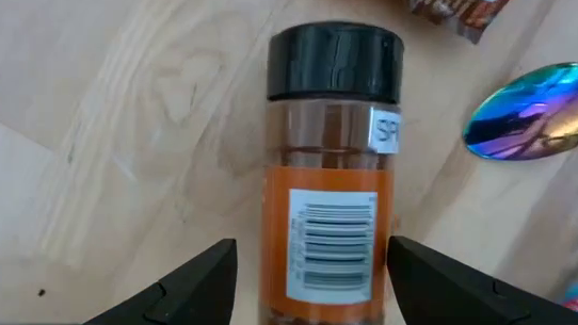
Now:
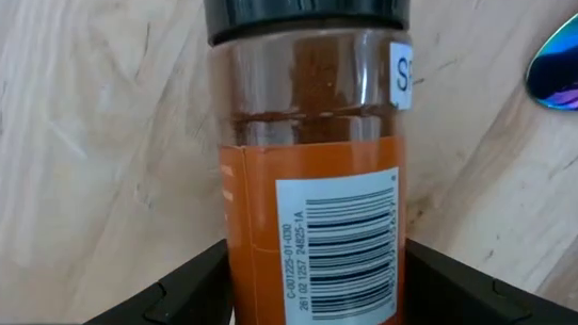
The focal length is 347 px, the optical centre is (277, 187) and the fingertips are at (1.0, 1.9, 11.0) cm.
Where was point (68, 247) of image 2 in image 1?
[114, 253]
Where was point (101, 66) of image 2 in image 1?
[156, 113]
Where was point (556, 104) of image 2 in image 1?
[484, 154]
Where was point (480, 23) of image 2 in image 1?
[431, 95]
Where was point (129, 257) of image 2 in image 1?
[163, 261]
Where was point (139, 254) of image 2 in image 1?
[170, 257]
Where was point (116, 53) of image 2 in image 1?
[168, 105]
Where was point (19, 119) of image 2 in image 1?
[87, 150]
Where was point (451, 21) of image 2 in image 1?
[411, 93]
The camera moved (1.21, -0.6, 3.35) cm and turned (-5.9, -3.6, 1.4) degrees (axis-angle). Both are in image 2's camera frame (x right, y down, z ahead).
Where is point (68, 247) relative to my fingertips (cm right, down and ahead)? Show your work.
In image 1: (114, 253)
Lens distortion: small
Without the rotation = (114, 253) rotated by (5.9, 3.6, -1.4) degrees = (143, 219)
Parallax in x = 143 - 68 = 75 px
Pixels from centre = 143 - 277 = -134 px
Depth = (focal length × move right - pixels from centre × move ahead) / parallax = (347 × 1.21 - (-134) × 3.35) / 75 = (419.87 - (-448.9)) / 75 = 868.77 / 75 = 11.6 cm
Right of the camera = (x - centre x) × depth / focal length = (68 - 277) × 11.6 / 347 = -7.0 cm
Down from the camera = (y - centre y) × depth / focal length = (247 - 187) × 11.6 / 347 = 2.0 cm
Offset = (right, down, depth) - fingertips = (-7.0, 2.0, 11.6) - (1.0, 1.9, 11.0) = (-8.0, 0.1, 0.6) cm
Would closing now pinch that exact spot? no
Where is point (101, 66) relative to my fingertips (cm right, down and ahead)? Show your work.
In image 1: (156, 113)
Lens distortion: small
Without the rotation = (156, 113) rotated by (5.9, 3.6, -1.4) degrees = (175, 79)
Parallax in x = 175 - 101 = 74 px
Pixels from centre = 175 - 277 = -102 px
Depth = (focal length × move right - pixels from centre × move ahead) / parallax = (347 × 1.21 - (-102) × 3.35) / 74 = (419.87 - (-341.7)) / 74 = 761.57 / 74 = 10.3 cm
Right of the camera = (x - centre x) × depth / focal length = (101 - 277) × 10.3 / 347 = -5.2 cm
Down from the camera = (y - centre y) × depth / focal length = (66 - 187) × 10.3 / 347 = -3.6 cm
Offset = (right, down, depth) - fingertips = (-5.2, -3.6, 10.3) - (1.0, 1.9, 11.0) = (-6.2, -5.5, -0.7) cm
Would closing now pinch that exact spot? no
